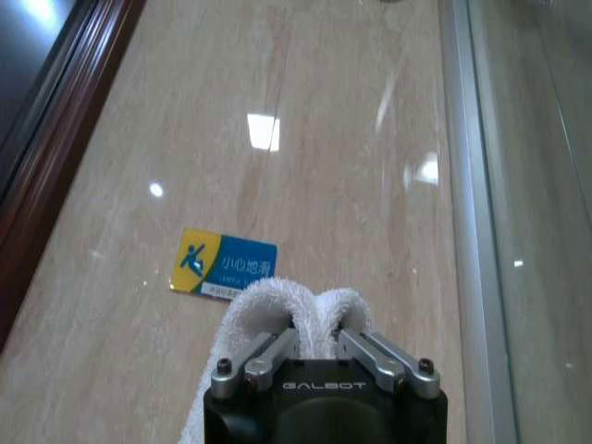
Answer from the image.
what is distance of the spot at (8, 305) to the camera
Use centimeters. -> 31.2 cm from the camera.
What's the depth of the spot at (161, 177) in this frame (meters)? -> Depth: 0.380 m.
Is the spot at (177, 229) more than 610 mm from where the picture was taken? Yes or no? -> No.
